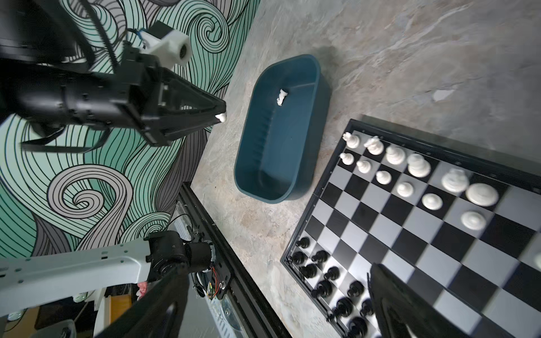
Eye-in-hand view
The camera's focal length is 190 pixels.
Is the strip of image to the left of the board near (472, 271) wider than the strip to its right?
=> yes
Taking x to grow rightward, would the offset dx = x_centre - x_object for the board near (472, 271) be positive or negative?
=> negative
